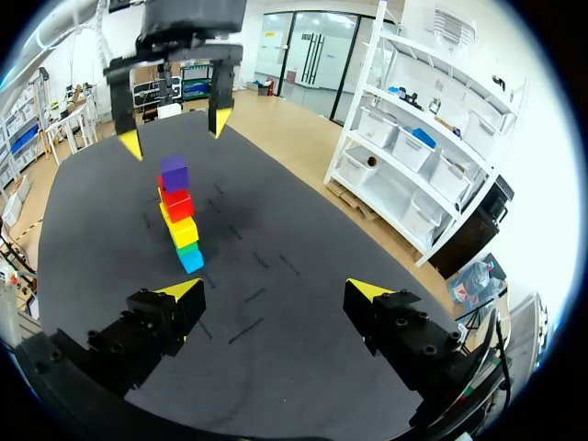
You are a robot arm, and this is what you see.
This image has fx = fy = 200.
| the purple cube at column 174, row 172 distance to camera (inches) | 7.3 |
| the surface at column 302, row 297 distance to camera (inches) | 10.5 |
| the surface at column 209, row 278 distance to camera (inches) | 10.2 |
